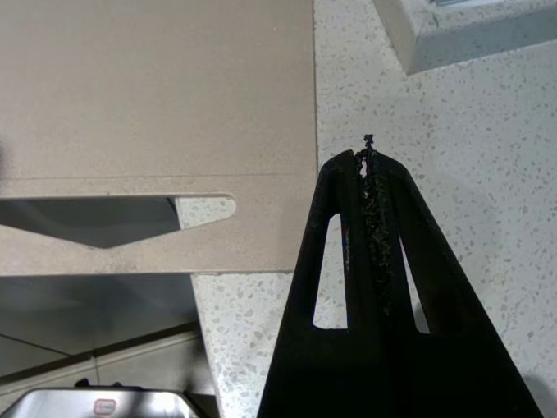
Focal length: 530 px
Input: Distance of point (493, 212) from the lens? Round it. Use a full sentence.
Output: Seen from the camera, point (493, 212) lies at a depth of 31 centimetres.
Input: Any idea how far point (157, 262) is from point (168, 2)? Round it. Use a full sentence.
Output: distance from point (157, 262) to point (168, 2) is roughly 20 centimetres
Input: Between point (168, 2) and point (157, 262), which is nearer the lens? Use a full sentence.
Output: Between point (157, 262) and point (168, 2), the one closer to the camera is point (157, 262).
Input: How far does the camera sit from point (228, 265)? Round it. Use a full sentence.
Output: The depth of point (228, 265) is 31 centimetres.
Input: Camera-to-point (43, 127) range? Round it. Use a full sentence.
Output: The distance between the lens and point (43, 127) is 35 centimetres.
